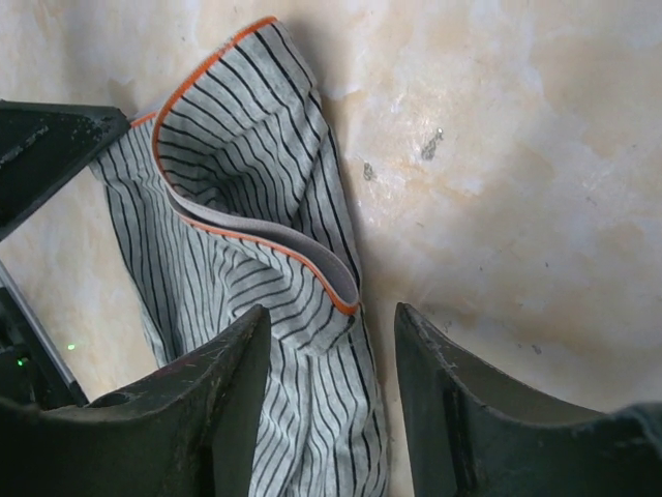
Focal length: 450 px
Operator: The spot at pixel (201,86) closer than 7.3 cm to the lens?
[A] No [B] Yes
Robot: [A] No
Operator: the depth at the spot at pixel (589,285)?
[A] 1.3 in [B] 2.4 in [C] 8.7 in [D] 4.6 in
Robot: [D] 4.6 in
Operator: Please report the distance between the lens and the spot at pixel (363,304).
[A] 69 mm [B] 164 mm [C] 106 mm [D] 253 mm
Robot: [B] 164 mm
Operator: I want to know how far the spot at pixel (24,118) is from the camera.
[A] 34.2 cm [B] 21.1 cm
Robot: [B] 21.1 cm
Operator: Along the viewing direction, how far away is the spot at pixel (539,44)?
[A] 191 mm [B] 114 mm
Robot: [B] 114 mm
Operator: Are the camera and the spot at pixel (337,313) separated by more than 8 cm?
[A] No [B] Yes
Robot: [B] Yes
